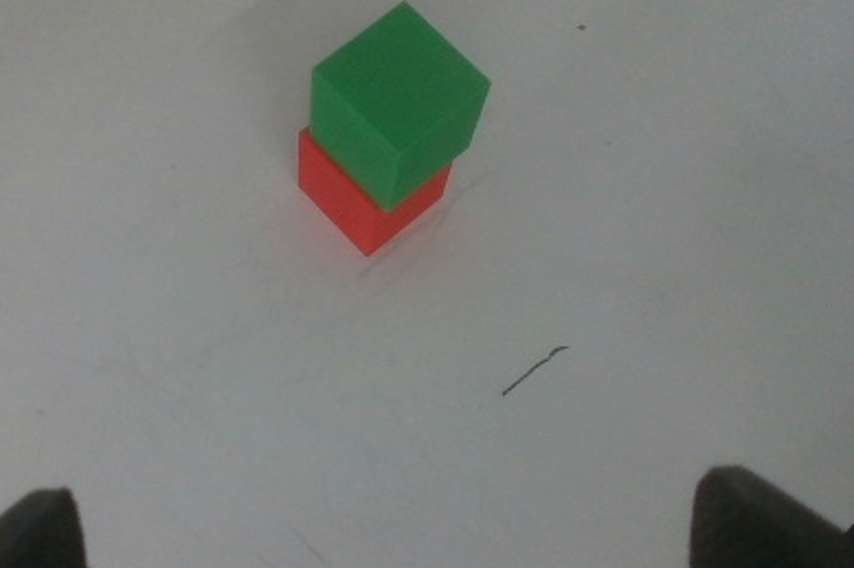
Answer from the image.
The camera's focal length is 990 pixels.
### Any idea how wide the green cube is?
2.4 inches

